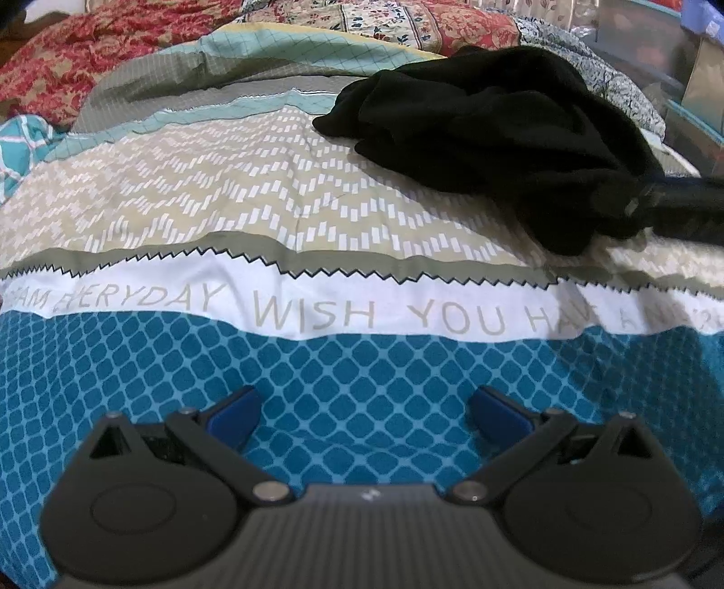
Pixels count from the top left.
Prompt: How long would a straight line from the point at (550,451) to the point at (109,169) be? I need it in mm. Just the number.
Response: 440

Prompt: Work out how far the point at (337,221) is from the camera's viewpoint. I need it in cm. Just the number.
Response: 21.7

